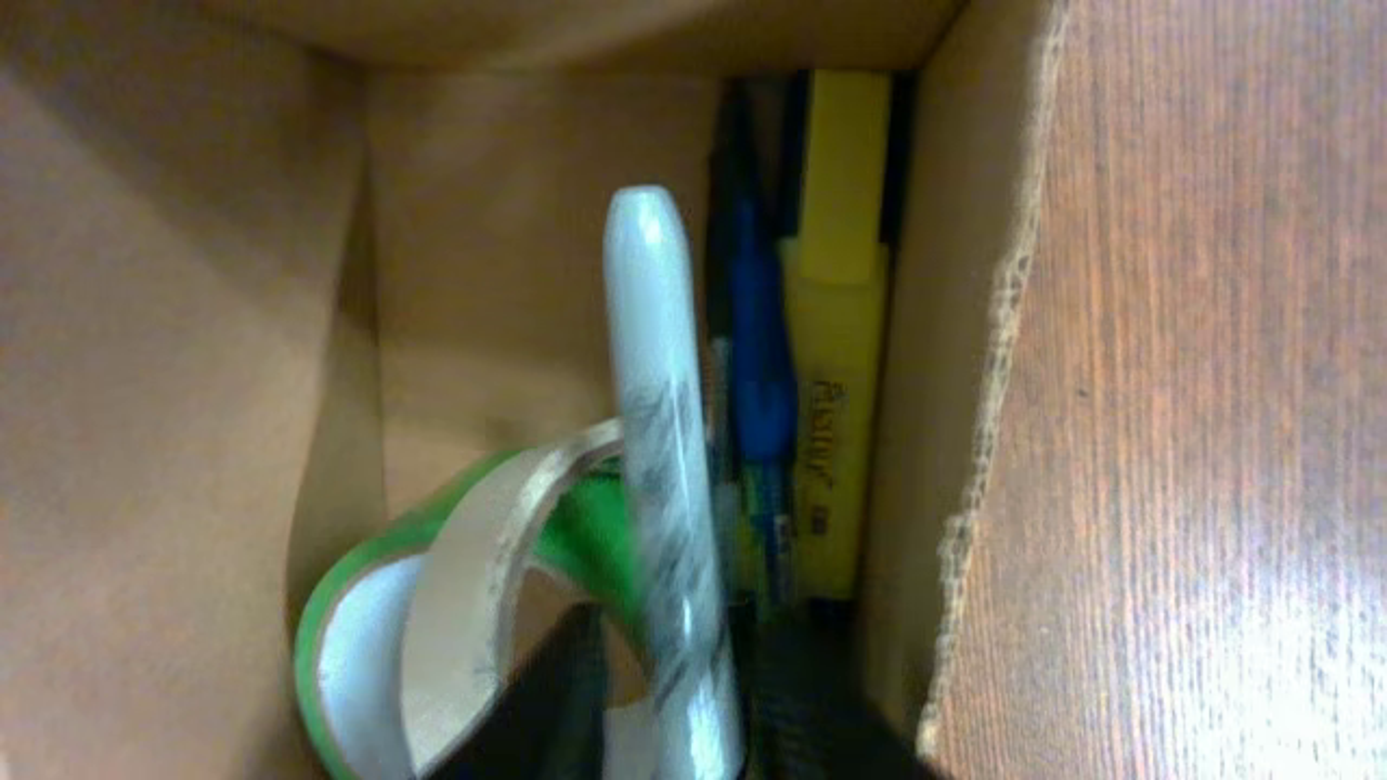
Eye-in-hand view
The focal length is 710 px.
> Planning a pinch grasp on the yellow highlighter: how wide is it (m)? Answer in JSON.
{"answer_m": 0.018}
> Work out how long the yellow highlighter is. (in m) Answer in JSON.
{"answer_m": 0.106}
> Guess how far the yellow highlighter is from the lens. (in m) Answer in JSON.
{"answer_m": 0.139}
